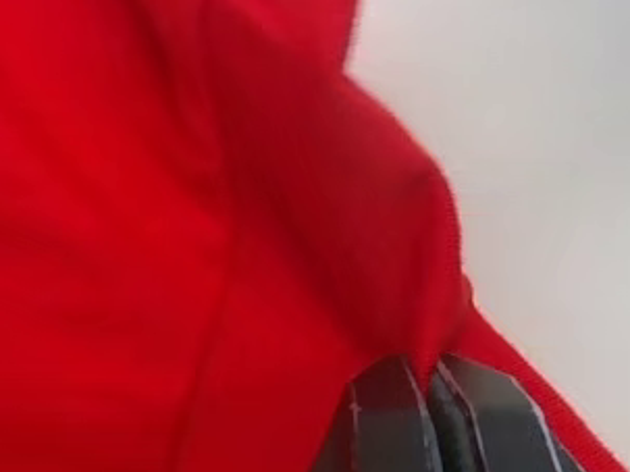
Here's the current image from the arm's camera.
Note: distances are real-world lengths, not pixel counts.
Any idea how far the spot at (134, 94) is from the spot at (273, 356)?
44 mm

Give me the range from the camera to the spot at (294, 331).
102 mm

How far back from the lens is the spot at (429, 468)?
64 mm

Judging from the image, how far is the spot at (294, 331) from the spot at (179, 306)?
17 mm

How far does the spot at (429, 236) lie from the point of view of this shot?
96 mm

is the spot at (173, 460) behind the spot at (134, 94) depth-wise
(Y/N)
N

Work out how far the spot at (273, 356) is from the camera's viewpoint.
101 mm

